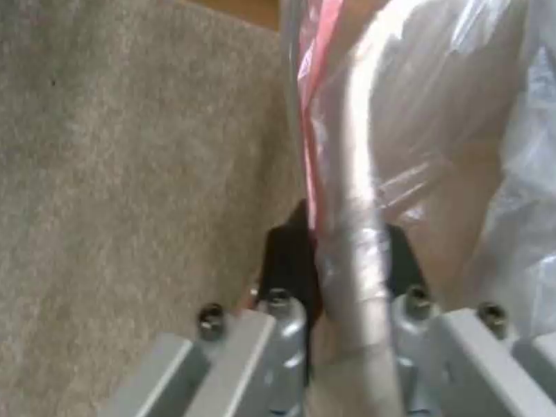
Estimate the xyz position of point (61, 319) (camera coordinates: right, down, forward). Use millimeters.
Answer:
(-193, 74, 308)

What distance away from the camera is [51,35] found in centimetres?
37.3

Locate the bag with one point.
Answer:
(449,103)

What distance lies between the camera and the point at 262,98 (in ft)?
1.27

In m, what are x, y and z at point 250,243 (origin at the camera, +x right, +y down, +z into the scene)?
(-0.027, 0.026, 0.347)

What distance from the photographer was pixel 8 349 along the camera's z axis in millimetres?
298

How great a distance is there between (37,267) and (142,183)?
107 mm

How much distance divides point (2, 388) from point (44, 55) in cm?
24.5

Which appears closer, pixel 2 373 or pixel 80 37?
pixel 2 373

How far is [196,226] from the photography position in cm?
34.3

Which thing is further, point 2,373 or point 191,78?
point 191,78

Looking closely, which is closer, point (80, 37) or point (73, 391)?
point (73, 391)

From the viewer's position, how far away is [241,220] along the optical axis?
0.35 metres

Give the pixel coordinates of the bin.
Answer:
(363, 257)

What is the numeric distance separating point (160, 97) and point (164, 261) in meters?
0.14

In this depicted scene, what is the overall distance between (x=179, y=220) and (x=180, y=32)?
0.17m

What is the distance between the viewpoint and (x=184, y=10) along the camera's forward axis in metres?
0.40

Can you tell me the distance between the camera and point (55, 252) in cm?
32.2

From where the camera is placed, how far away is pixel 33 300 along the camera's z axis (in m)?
0.31
